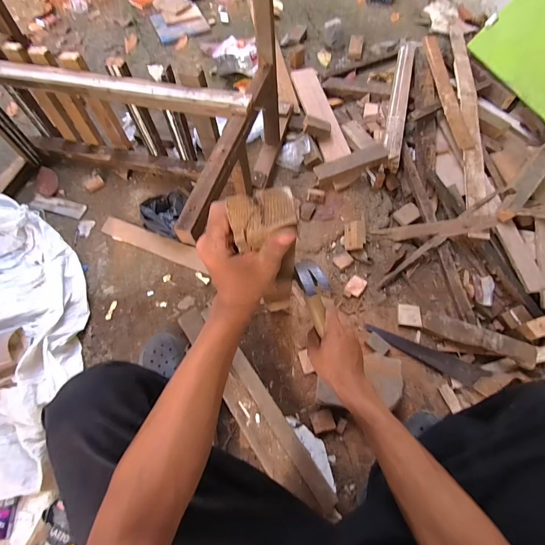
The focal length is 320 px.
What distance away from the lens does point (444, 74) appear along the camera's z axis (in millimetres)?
1111

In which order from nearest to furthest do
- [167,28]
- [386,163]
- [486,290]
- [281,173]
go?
[486,290], [386,163], [281,173], [167,28]

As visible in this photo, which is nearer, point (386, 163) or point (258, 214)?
point (258, 214)

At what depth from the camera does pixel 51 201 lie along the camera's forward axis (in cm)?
110.3

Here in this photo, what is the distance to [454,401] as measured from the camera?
81.5cm

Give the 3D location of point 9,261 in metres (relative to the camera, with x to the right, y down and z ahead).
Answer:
(-0.834, -0.036, 0.981)

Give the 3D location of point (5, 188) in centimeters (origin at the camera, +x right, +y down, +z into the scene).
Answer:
(-97.0, -30.8, 111.2)

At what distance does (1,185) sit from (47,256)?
15.76 inches

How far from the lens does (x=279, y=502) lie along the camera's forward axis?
427 millimetres

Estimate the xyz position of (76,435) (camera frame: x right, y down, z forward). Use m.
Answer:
(-0.204, 0.169, 0.332)

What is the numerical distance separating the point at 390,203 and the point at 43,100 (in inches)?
48.34

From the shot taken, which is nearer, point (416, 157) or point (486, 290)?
point (486, 290)

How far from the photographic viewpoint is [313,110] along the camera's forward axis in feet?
3.976

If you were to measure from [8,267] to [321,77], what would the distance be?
1355 mm

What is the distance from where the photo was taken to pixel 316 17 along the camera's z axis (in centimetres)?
151.4

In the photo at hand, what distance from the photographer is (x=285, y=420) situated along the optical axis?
77.6cm

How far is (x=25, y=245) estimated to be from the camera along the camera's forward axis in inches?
39.57

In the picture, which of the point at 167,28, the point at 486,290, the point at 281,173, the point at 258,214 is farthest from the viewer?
the point at 167,28

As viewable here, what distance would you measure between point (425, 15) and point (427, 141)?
2.727ft

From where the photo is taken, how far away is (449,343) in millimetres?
846

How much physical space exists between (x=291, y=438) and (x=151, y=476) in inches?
20.80

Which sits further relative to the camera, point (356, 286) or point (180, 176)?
point (180, 176)

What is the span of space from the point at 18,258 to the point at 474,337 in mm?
1352
